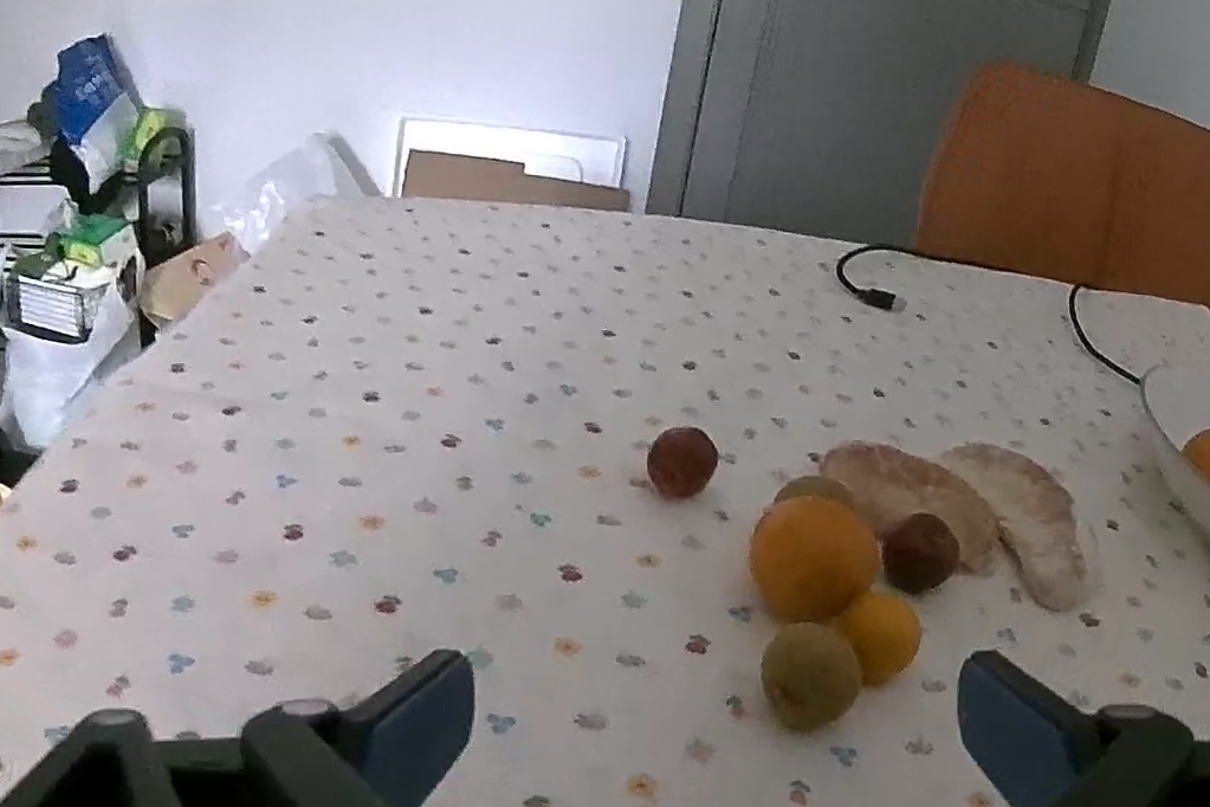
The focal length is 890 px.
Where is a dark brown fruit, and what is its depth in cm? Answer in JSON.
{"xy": [920, 550], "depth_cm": 27.5}
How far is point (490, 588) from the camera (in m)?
0.245
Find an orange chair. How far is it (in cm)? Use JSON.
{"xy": [1107, 207], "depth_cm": 80.7}
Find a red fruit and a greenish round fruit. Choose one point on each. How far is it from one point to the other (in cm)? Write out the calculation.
Red fruit: pixel (680, 460), depth ~ 29.4 cm
Greenish round fruit: pixel (809, 676), depth ~ 21.5 cm
Offset across the image ~ 6.4 cm
Depth offset = 29.4 - 21.5 = 7.9 cm
Total distance = sqrt(offset across the image**2 + depth offset**2) = sqrt(6.4**2 + 7.9**2) = 10.2 cm
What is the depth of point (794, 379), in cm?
39.4
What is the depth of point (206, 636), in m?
0.202
